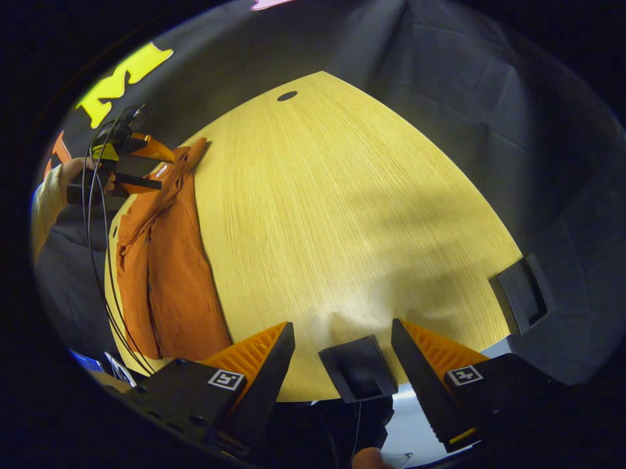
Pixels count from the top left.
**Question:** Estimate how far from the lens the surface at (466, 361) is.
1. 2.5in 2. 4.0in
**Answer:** 1

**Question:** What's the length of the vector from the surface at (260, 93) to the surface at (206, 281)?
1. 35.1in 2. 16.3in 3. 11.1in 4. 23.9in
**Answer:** 4

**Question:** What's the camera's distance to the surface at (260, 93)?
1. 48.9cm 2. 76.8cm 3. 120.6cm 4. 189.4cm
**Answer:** 1

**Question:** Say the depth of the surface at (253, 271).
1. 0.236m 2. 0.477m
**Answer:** 1

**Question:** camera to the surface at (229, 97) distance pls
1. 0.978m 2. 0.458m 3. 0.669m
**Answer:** 2

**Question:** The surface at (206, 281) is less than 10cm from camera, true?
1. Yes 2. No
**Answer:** 2

